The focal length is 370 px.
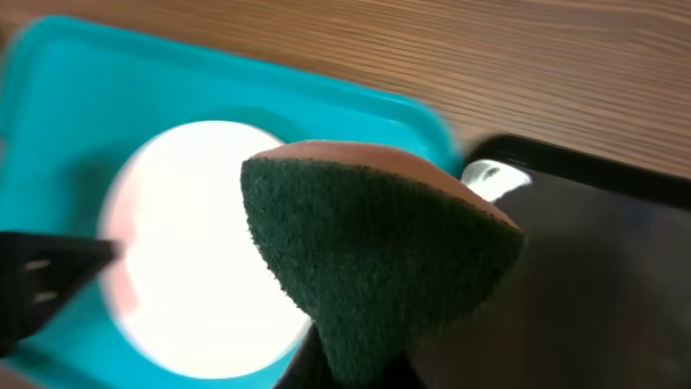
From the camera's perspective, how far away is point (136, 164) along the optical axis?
1.022 ft

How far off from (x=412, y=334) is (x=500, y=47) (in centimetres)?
24.3

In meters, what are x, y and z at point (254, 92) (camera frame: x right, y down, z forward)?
(-0.072, -0.081, 0.295)

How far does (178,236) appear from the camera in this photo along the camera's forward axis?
0.302 meters

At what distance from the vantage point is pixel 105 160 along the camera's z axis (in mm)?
325

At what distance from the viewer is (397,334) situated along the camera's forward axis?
70 millimetres

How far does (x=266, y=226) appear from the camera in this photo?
0.244ft

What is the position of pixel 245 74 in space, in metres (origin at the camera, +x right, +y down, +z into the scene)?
(-0.080, -0.096, 0.296)

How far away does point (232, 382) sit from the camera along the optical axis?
0.933ft

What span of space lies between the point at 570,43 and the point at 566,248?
0.445 ft

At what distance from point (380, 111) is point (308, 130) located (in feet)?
0.186

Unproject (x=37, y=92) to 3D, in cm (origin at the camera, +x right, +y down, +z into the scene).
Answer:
(-29.2, -9.6, 35.0)

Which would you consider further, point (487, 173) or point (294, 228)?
point (487, 173)

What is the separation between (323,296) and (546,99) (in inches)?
9.34

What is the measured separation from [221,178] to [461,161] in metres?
0.183

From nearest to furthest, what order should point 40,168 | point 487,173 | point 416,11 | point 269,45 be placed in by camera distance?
point 487,173
point 416,11
point 269,45
point 40,168

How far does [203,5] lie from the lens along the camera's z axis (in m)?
0.314

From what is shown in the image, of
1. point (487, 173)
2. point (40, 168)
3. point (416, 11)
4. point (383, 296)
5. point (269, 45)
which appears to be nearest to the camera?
point (383, 296)

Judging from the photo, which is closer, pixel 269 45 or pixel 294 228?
pixel 294 228

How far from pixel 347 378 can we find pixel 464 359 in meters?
0.217

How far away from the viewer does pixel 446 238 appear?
0.067 metres

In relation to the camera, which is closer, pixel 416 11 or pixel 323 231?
pixel 323 231

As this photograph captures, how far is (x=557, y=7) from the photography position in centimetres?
24.6
